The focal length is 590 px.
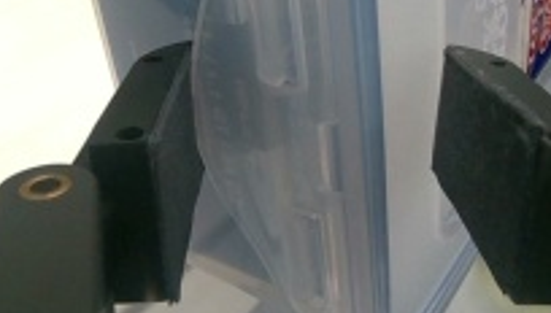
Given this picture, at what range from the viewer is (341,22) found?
10.5 cm

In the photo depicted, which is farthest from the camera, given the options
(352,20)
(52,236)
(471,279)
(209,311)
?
(471,279)

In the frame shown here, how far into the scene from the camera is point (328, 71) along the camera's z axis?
0.111 meters

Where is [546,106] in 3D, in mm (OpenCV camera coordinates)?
(42, -8, 89)

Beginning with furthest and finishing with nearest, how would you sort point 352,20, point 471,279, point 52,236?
point 471,279, point 352,20, point 52,236

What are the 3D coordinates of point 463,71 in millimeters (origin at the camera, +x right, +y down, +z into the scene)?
(34, -16, 105)

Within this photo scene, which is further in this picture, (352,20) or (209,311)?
(209,311)

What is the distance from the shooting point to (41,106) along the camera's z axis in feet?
1.526

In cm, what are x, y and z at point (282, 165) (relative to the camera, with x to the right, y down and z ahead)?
(0.2, 0.2, 13.2)

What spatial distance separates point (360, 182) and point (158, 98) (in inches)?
1.99

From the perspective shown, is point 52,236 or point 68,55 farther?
point 68,55

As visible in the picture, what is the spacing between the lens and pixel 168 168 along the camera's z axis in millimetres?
87

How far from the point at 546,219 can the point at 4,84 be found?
1.532 feet

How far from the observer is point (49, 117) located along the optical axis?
46.1 cm

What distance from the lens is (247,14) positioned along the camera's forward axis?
11.3 centimetres

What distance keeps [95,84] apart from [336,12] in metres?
0.430

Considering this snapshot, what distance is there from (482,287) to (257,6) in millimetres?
432

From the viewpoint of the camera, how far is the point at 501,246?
91mm

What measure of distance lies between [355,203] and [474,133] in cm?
3.5

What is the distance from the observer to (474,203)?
10.1 centimetres

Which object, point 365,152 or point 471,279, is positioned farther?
point 471,279

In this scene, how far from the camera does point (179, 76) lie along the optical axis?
10.1 centimetres
